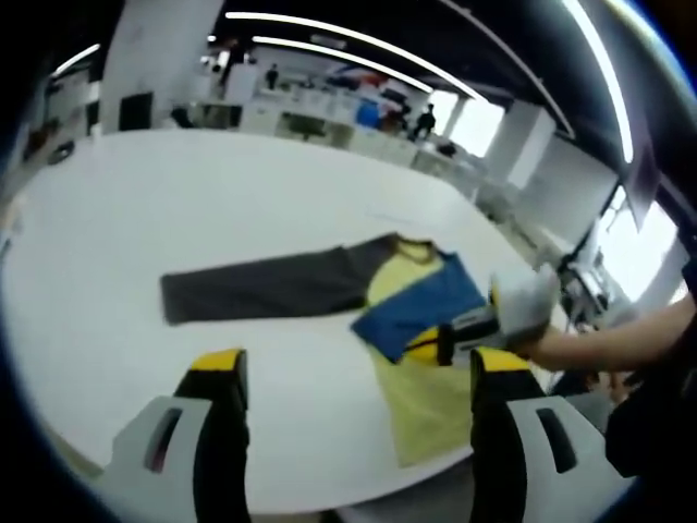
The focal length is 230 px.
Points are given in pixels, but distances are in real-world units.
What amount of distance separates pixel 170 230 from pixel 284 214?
0.821 ft

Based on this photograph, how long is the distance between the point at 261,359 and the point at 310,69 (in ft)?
23.13

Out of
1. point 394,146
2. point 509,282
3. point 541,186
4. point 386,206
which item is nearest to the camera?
point 509,282

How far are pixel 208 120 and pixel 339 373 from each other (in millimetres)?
4213

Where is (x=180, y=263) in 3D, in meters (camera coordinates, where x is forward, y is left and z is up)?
(0.287, 0.280, -0.014)

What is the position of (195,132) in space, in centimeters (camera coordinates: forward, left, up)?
(74.3, 72.8, 54.8)

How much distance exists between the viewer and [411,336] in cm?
33.2

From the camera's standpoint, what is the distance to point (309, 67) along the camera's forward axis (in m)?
4.75

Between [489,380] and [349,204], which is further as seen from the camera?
[349,204]

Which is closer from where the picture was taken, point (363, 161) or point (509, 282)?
point (509, 282)

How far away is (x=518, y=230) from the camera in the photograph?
13.814ft

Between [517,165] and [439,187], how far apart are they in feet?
11.86

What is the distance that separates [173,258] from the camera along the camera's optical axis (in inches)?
11.31

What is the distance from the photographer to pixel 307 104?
194.6cm

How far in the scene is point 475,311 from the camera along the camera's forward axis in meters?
0.28

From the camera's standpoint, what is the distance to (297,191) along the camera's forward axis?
584 mm

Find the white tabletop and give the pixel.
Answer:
(142, 218)

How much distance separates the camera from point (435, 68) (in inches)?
154.09
